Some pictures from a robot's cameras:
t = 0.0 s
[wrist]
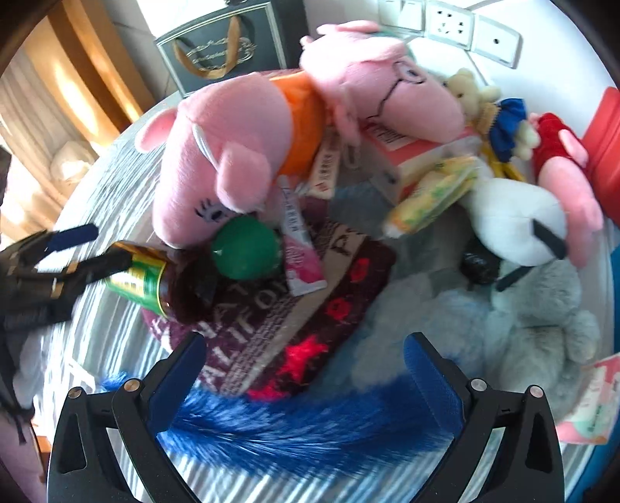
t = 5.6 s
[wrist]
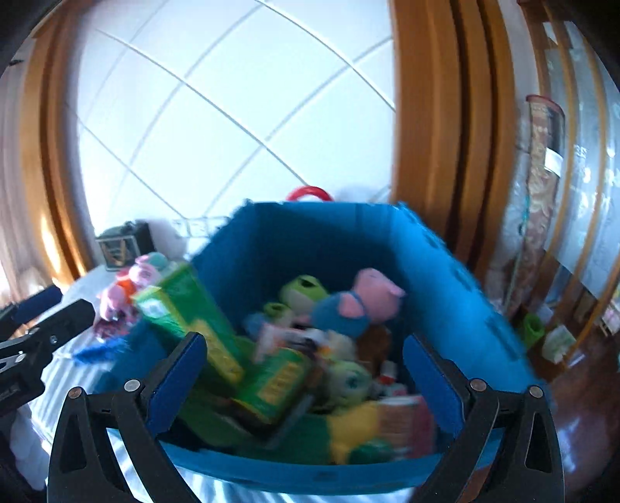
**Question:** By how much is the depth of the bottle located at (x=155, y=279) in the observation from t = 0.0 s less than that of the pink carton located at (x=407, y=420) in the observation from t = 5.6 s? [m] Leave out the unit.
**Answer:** 0.097

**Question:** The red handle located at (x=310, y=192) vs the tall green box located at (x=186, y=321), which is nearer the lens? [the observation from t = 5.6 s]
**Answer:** tall green box

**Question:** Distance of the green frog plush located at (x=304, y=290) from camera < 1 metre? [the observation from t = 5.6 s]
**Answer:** yes

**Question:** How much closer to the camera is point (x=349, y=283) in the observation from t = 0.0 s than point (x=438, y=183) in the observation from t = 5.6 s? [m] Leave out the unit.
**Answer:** 0.485

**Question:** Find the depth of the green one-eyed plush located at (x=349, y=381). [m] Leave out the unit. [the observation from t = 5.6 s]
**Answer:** 0.283

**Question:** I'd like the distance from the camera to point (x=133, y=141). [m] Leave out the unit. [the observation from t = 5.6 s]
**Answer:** 0.679

